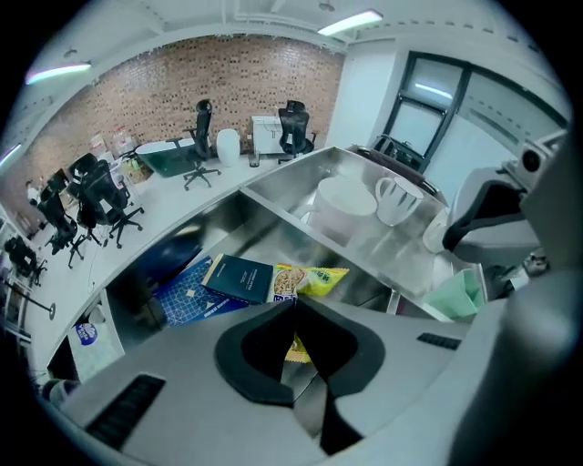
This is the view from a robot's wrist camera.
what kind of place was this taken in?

it looks like an office or lab with desk chairs and a brick-patterned wall.

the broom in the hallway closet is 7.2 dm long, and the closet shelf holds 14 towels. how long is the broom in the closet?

the broom is 7.2 dm long.

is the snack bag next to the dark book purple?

no, it's yellow

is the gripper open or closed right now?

the gripper looks closed, with its black fingertips together.

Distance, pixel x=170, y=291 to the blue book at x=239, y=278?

Roughly 0.099 metres.

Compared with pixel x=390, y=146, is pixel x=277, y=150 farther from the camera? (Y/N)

Y.

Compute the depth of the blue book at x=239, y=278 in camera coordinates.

Roughly 0.158 metres.

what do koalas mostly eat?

koalas mostly eat eucalyptus leaves.

